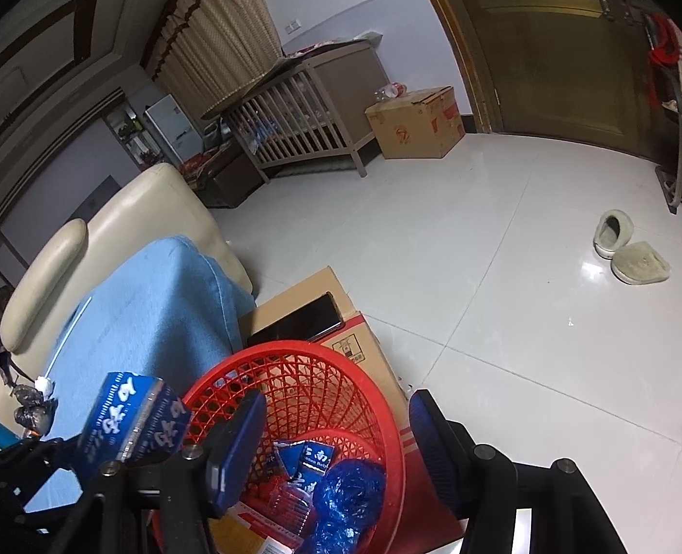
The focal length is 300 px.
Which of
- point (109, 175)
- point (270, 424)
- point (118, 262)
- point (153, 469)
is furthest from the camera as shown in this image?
point (109, 175)

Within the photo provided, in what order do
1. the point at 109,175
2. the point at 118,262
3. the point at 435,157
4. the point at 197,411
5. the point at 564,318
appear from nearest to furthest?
the point at 197,411 → the point at 564,318 → the point at 118,262 → the point at 435,157 → the point at 109,175

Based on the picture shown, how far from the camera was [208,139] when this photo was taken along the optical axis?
356.5 centimetres

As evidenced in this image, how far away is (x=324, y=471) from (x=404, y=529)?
0.103 m

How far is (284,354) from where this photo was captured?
256 millimetres

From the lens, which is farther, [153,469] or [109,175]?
[109,175]

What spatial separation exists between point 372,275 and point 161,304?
0.906m

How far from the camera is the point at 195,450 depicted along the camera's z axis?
6.8 centimetres

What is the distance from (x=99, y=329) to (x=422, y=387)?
0.783 m

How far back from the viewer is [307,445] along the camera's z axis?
277 millimetres

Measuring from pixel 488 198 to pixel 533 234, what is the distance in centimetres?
33.0

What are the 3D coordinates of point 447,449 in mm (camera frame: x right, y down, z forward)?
(32, 49, 72)

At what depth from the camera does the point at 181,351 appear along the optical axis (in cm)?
30.0

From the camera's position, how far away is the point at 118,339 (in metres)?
0.333

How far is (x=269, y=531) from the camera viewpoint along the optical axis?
0.547ft

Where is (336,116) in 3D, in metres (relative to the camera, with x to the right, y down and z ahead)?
(-0.024, -0.966, 1.606)

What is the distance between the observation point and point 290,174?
8.454 feet

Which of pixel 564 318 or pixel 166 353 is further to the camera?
pixel 564 318

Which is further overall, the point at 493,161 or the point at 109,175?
the point at 109,175

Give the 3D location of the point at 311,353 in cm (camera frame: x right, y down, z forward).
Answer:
(-2.4, 6.2, 23.6)

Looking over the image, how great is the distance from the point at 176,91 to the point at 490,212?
14.663 ft

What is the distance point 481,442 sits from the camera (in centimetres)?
57.0

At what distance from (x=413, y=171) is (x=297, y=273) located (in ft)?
2.998
